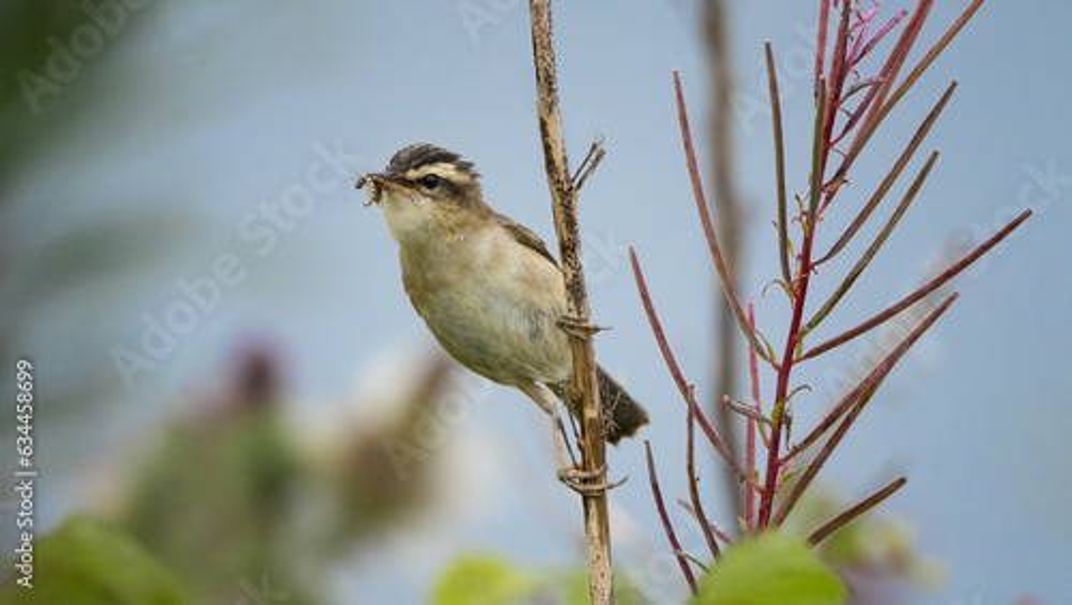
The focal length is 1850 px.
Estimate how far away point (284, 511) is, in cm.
49.0
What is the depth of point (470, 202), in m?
0.581
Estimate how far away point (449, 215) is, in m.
0.570
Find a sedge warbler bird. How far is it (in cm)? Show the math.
Location: (487, 286)
Opposite edges: (393, 157), (612, 440)
Size in pixels = sqrt((612 - 393)**2 + (440 - 157)**2) = 358 px
Physical size ~ 10.8 cm
Distance = focal length * physical size / size in pixels = 1850 * 10.8 / 358 = 55.8 cm
